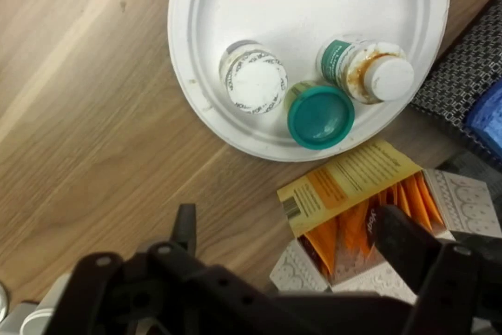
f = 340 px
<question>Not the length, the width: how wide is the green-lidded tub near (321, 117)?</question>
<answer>About 2.0 inches</answer>
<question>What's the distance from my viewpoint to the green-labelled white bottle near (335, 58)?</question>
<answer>About 9.9 inches</answer>
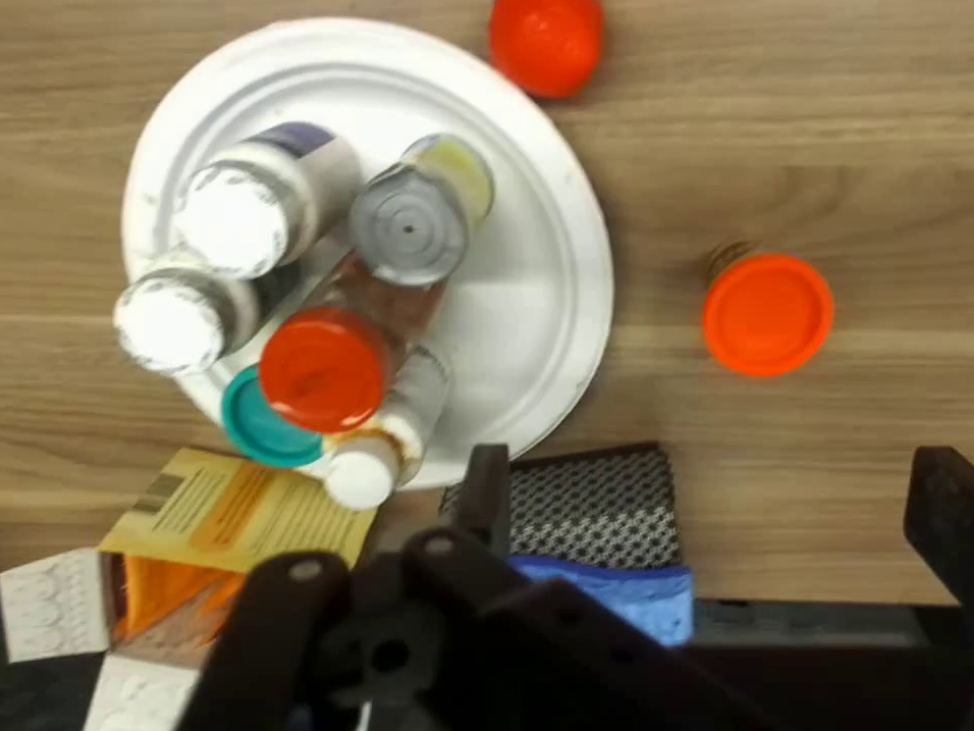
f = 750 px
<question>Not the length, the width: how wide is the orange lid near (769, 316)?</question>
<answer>About 2.1 inches</answer>
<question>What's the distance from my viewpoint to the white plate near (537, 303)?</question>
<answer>About 14.0 inches</answer>
